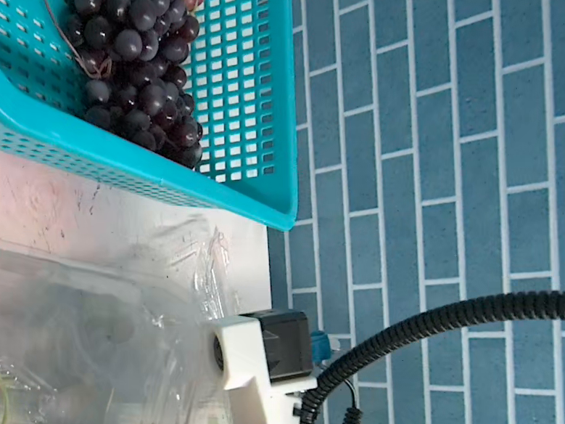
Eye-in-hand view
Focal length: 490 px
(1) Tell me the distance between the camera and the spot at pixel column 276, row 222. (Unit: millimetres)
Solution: 407
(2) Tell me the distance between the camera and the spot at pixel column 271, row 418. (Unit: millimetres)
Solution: 238
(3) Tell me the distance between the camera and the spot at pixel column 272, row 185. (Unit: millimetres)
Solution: 452
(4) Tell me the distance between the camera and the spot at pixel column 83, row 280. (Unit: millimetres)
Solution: 325
